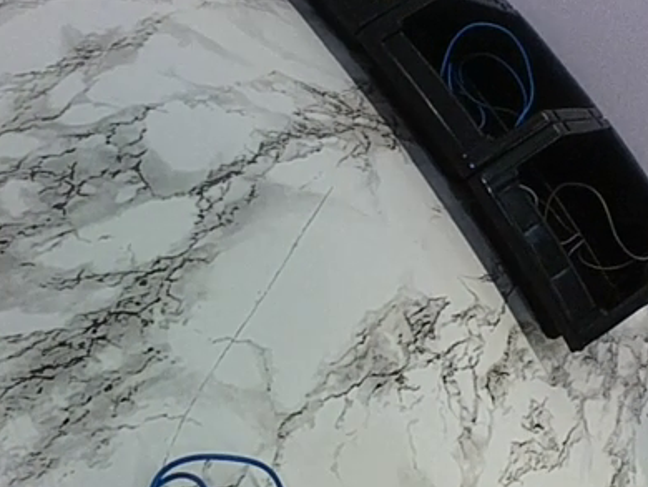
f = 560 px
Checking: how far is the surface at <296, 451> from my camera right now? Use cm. 20.1
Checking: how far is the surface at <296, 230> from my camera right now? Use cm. 26.3
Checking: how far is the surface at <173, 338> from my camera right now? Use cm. 19.8
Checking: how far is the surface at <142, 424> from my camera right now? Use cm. 17.4
